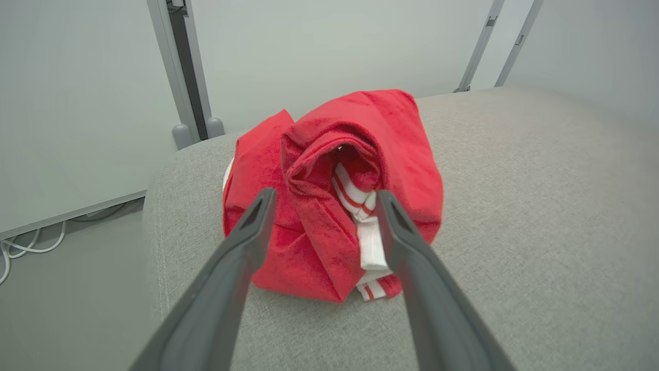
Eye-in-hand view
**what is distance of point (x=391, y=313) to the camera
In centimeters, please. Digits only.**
18.6

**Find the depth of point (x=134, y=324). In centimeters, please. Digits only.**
48.5

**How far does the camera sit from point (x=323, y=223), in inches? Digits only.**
5.8

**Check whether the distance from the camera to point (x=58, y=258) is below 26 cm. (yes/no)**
no

